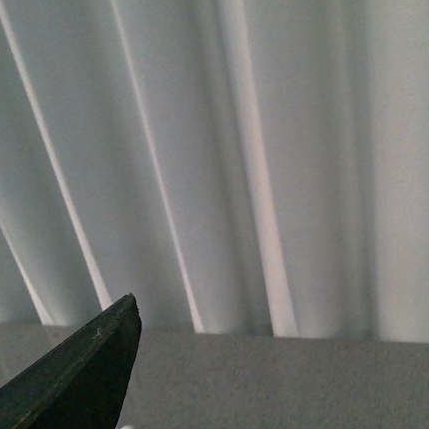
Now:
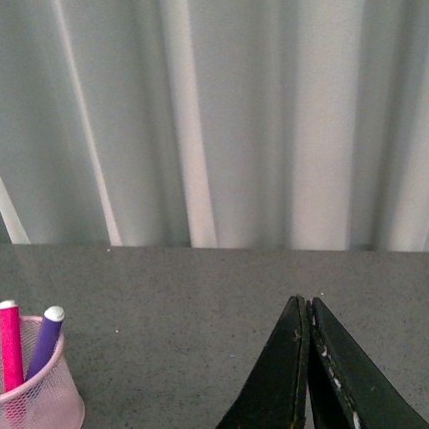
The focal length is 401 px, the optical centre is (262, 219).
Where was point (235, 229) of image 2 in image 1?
[316, 318]
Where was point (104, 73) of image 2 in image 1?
[185, 174]
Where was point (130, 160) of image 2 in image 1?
[211, 252]
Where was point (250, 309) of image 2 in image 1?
[332, 416]
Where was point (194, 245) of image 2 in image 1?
[275, 333]
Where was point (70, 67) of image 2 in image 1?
[155, 172]
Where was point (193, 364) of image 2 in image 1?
out of view
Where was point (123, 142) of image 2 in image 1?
[204, 235]
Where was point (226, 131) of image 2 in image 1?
[302, 222]
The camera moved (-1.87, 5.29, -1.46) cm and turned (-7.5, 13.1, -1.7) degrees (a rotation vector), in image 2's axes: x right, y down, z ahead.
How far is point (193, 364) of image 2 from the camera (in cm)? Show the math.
Same point in image 1: out of view, so can't triangulate
Estimated depth ~ 43.0 cm
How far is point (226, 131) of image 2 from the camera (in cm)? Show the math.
Same point in image 1: (302, 222)
Lens distortion: small
Corrected for the turn = (302, 222) rotated by (7.5, -13.1, 1.7) degrees = (210, 169)
Shift in y = 169 - 131 = 38 px
Pixels from centre = 169 - 219 = -50 px
Depth = (focal length * move down - pixels from centre * move ahead) / shift = (401 * 5.29 - (-50) * (-1.46)) / 38 = (2121.29 - 73) / 38 = 2048.29 / 38 = 53.9 cm
